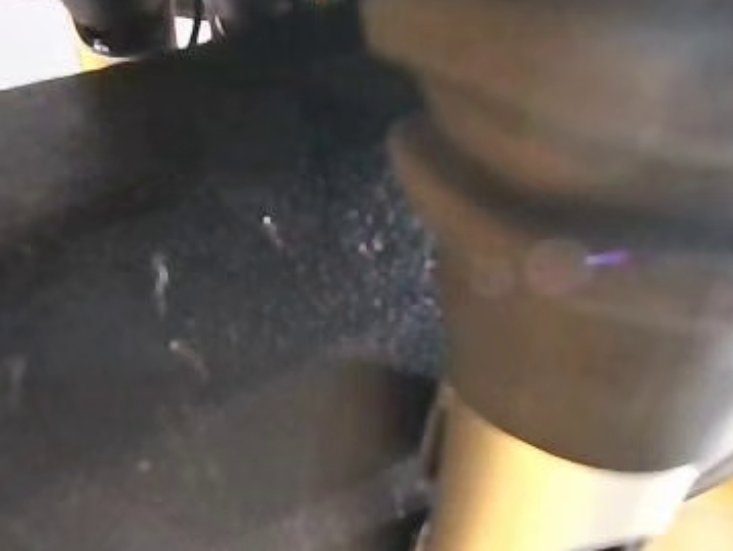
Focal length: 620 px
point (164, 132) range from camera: 2.8 in
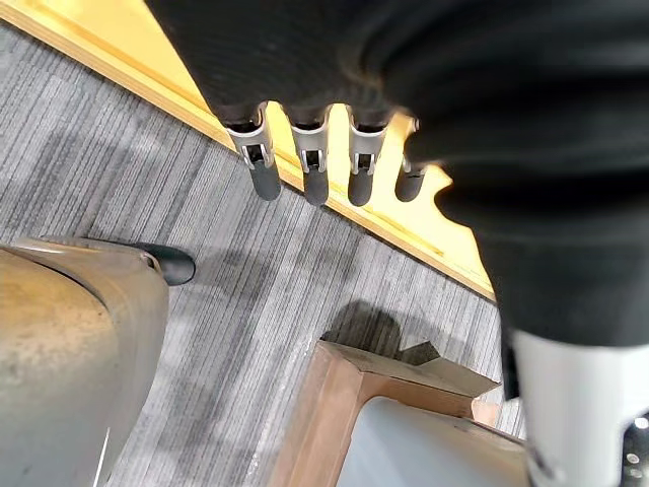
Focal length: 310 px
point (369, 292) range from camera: 26.6 in
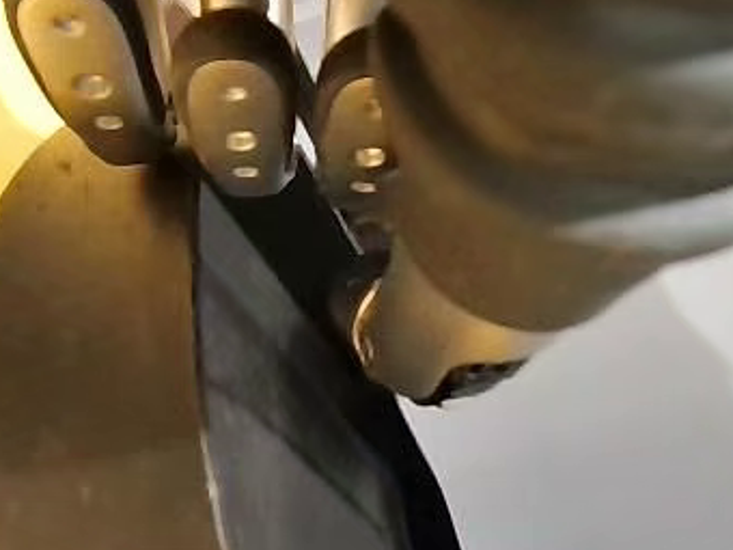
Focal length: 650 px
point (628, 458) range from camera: 24.2 in
